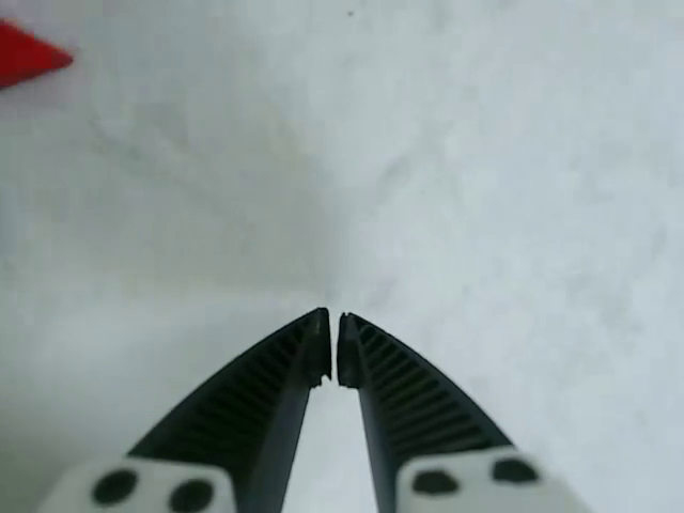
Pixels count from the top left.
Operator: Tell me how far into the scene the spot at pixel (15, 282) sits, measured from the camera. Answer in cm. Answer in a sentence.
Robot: From the lens, the spot at pixel (15, 282) is about 12.8 cm away.
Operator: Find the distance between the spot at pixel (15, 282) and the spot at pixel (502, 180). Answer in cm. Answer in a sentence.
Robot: Measured point to point, the spot at pixel (15, 282) and the spot at pixel (502, 180) are 13.3 cm apart.
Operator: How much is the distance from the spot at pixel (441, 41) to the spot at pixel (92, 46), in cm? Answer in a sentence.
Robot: The spot at pixel (441, 41) and the spot at pixel (92, 46) sit about 8.5 cm from each other.
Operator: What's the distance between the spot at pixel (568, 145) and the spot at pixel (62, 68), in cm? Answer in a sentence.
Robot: A straight line from the spot at pixel (568, 145) to the spot at pixel (62, 68) would be 13.0 cm long.
